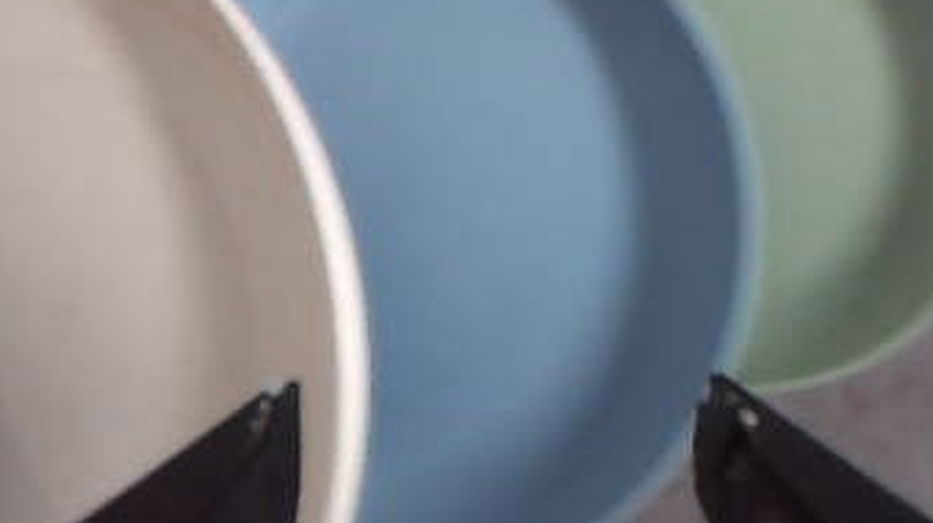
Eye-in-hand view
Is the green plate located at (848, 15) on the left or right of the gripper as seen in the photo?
Right.

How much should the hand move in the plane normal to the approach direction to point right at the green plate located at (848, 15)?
Right 12.6 cm / down 3.6 cm.

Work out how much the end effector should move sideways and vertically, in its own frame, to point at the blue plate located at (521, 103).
Right 0.6 cm / down 3.8 cm.

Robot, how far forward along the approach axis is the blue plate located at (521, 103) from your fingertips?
~23.3 cm.

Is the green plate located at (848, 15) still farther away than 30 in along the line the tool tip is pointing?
No.

